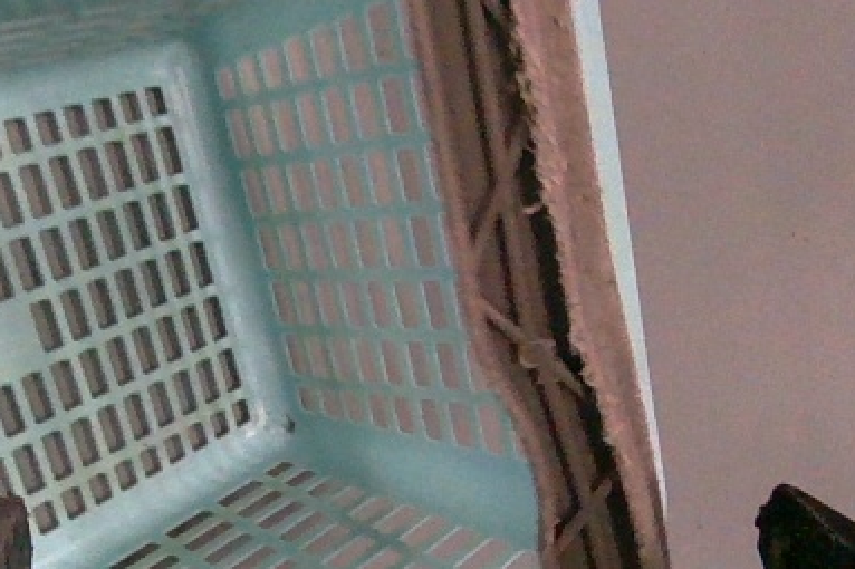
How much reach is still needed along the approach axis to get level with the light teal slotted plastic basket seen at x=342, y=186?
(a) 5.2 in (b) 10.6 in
b
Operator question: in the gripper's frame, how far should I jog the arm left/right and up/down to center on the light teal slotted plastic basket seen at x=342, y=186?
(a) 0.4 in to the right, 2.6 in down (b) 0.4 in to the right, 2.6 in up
a
